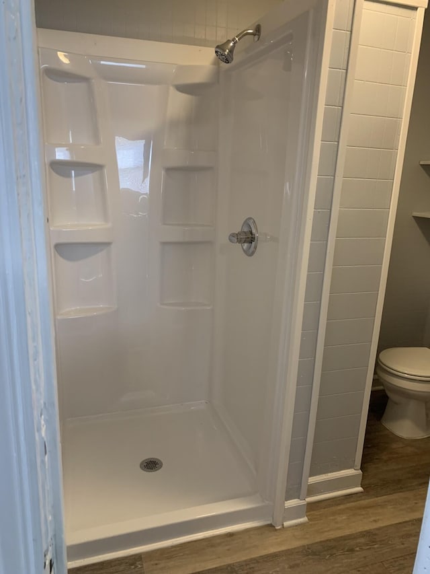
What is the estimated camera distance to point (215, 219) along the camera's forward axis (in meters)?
2.24

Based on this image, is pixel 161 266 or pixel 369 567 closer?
pixel 369 567

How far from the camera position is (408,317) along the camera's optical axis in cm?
276

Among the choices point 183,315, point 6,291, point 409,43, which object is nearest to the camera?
point 6,291

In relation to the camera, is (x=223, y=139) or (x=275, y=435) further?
(x=223, y=139)

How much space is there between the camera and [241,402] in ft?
6.82

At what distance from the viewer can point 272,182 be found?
65.9 inches

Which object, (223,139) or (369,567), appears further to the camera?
(223,139)

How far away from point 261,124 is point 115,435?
1.54 metres

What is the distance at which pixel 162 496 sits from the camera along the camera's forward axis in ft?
5.91

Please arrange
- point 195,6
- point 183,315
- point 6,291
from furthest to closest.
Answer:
1. point 183,315
2. point 195,6
3. point 6,291

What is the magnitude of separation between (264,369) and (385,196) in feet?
2.57

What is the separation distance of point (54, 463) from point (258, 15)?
2091 mm

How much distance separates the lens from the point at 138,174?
2100mm

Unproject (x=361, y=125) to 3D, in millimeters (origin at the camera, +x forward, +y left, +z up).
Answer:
(1515, -485, 533)

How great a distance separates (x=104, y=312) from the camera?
86.3 inches

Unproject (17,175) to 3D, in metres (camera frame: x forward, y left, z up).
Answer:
(0.49, 0.21, 0.12)

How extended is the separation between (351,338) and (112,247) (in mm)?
1143

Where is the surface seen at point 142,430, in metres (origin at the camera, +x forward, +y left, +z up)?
(2.24, 0.35, -0.70)

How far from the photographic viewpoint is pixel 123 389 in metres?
2.32

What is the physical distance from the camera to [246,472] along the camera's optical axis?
6.35ft

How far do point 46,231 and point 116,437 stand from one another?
1.82 metres

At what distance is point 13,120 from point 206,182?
178cm
